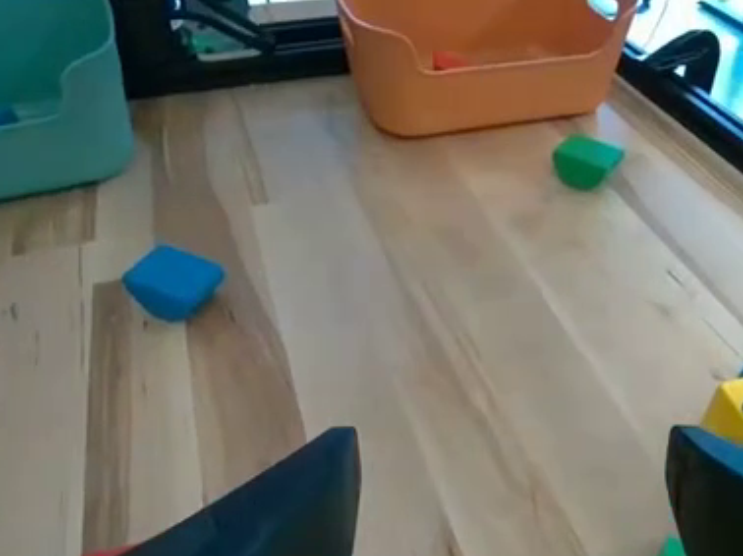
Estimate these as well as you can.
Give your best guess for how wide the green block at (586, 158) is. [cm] 3.6 centimeters.
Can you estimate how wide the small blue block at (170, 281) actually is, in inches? 1.4 inches.
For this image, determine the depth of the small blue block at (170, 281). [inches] 12.0 inches.
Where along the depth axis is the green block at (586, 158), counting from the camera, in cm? 39.8 centimeters.
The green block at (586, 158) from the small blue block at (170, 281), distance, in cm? 25.1 centimeters.
